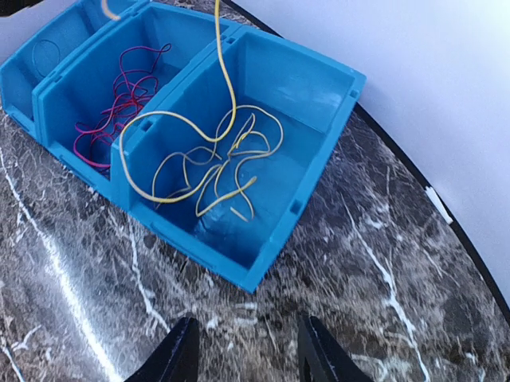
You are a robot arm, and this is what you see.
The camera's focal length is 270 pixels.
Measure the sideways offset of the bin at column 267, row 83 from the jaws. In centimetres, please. Right by 2.4cm.
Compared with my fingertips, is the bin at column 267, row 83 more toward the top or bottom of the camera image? Top.
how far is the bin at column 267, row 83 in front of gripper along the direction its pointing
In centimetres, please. 29.7cm.
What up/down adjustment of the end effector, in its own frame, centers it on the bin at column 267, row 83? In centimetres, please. Up by 6.9cm.
